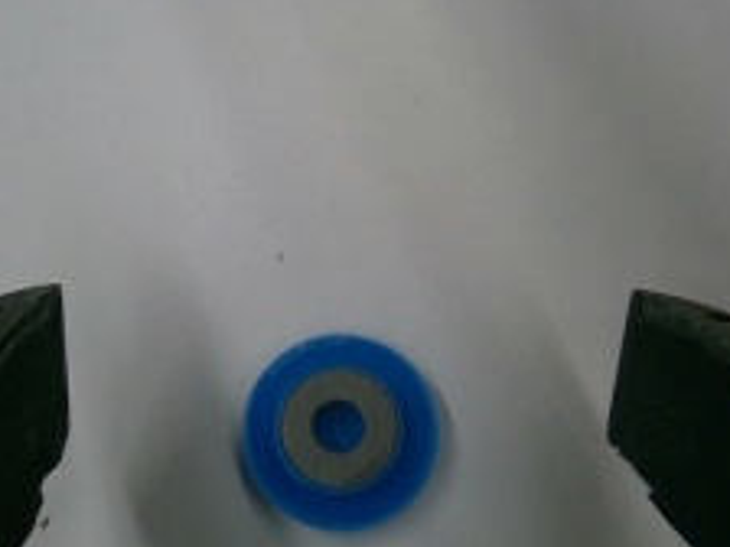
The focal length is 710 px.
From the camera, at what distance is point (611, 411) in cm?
11.8

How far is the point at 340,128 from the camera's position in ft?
0.44

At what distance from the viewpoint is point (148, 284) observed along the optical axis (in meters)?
0.12

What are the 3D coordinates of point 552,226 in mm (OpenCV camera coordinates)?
(32, -8, 128)

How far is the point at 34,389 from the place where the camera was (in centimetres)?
7.9

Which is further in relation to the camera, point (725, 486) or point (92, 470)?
point (92, 470)

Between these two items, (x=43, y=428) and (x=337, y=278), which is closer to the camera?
(x=43, y=428)

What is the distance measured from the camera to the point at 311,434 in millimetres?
111

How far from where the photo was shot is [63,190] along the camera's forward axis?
0.13 metres

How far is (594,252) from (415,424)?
0.04m

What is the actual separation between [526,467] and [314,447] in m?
0.03

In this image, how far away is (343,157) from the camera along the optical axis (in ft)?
0.43

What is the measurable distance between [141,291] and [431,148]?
59 mm

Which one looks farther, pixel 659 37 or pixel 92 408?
pixel 659 37

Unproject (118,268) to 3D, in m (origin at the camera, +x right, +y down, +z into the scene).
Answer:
(-0.044, -0.001, 0.124)

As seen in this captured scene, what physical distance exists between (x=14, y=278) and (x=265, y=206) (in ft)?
0.16

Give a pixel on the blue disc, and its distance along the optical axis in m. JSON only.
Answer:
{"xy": [340, 428], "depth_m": 0.114}

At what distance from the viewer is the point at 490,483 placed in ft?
0.37
